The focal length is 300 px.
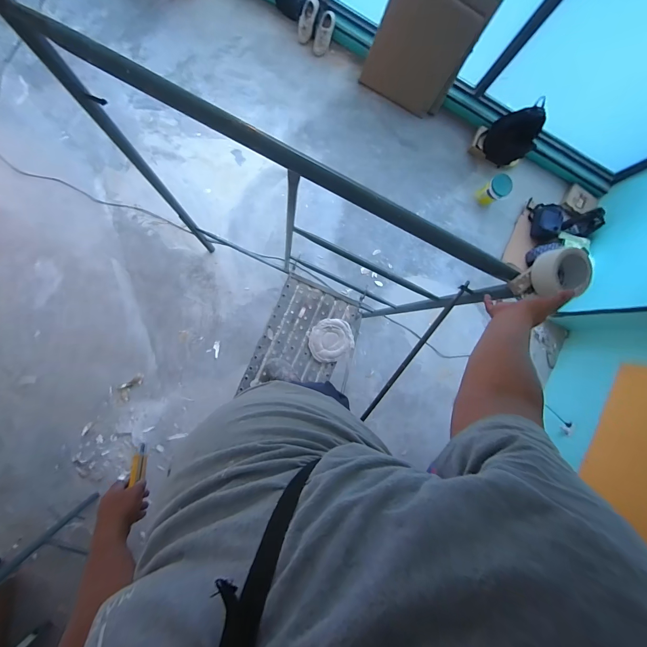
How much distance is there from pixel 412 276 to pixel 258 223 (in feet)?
4.191

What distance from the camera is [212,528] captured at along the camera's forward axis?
251mm

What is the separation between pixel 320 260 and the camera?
2251 millimetres

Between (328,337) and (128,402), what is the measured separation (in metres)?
1.558

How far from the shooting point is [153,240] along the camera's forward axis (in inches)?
80.74

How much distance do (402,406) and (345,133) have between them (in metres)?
2.138

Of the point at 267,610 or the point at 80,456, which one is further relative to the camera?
the point at 80,456

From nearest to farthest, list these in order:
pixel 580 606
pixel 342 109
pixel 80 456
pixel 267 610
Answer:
1. pixel 580 606
2. pixel 267 610
3. pixel 80 456
4. pixel 342 109

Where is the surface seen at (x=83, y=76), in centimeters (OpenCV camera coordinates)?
(-152.1, -156.4, 188.6)

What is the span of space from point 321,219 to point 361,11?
1350 mm

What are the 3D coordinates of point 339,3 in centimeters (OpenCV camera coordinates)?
(10.4, -214.8, 199.6)

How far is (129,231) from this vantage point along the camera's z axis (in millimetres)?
2007

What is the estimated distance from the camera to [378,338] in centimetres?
226.1

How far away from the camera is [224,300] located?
6.929ft

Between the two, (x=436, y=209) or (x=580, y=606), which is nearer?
(x=580, y=606)

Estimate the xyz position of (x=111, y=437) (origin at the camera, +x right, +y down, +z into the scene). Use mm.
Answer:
(-1425, 768, 2004)

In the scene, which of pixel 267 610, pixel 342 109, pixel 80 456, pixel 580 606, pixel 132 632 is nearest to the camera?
pixel 580 606

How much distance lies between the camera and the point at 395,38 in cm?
199.5

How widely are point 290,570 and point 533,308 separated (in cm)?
57.3

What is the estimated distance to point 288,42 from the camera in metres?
2.110

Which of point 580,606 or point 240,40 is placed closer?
point 580,606

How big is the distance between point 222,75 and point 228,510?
105.92 inches

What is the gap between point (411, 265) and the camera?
2.299 meters
